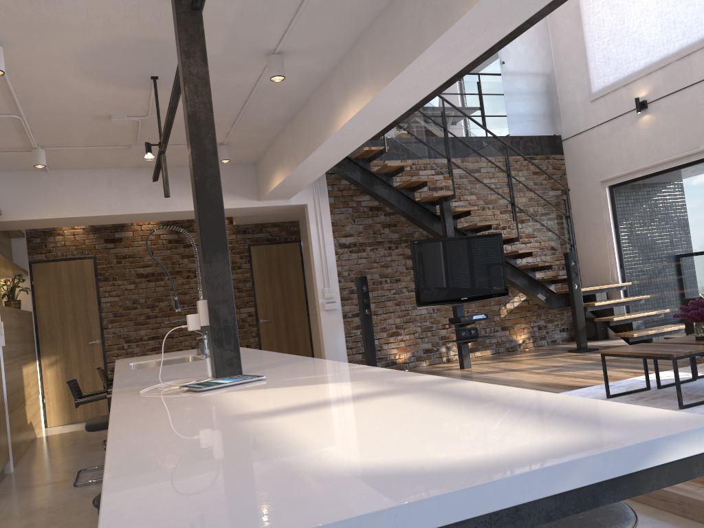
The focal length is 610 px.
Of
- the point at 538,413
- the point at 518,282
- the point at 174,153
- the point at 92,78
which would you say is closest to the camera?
the point at 538,413

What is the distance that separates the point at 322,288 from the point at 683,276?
169 inches

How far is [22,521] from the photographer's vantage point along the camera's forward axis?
152 inches

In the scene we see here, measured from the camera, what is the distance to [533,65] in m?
8.67

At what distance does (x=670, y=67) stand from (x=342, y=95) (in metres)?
4.69

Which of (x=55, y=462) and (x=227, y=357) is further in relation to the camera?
(x=55, y=462)

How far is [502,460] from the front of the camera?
0.78 m

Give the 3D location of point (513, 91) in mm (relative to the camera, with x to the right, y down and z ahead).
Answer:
(2249, -2543, 8503)

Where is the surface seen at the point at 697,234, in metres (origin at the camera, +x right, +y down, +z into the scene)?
(3.97, -0.45, 7.00)

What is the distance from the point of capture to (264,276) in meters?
8.86

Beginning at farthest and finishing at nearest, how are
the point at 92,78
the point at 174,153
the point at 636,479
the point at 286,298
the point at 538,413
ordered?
the point at 286,298
the point at 174,153
the point at 92,78
the point at 538,413
the point at 636,479

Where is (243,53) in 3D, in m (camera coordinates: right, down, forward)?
(-0.73, -1.48, 4.09)

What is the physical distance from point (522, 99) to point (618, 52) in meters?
1.34

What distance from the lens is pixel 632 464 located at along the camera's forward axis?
776 mm

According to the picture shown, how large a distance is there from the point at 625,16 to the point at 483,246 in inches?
136

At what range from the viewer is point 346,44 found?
13.6ft

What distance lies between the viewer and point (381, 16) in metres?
3.72

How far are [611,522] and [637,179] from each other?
736cm

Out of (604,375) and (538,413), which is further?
(604,375)

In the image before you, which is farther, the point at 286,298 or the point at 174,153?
the point at 286,298

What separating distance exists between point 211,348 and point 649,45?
7097mm

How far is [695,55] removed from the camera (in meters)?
6.74

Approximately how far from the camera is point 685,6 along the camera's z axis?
6.78m
